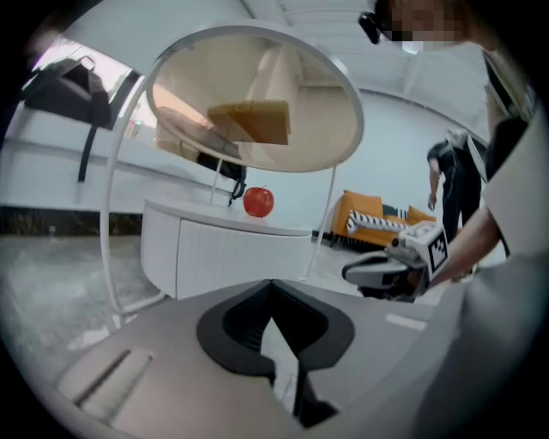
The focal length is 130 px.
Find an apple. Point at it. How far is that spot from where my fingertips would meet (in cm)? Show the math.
Where the fingertips would meet: pixel (282, 276), depth ≈ 11.0 cm
Apple: pixel (258, 200), depth ≈ 30.3 cm
Forward = object depth − fingertip depth = 30.3 − 11.0 = 19.3 cm
Right of the fingertips ≈ -4.4 cm
Down from the fingertips ≈ -9.4 cm
Total distance = √(forward² + right² + down²) = √(19.3² + (-4.4)² + (-9.4)²) = 21.9 cm
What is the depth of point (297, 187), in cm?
200.7
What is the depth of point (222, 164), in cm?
77.2
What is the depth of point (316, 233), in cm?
188.7
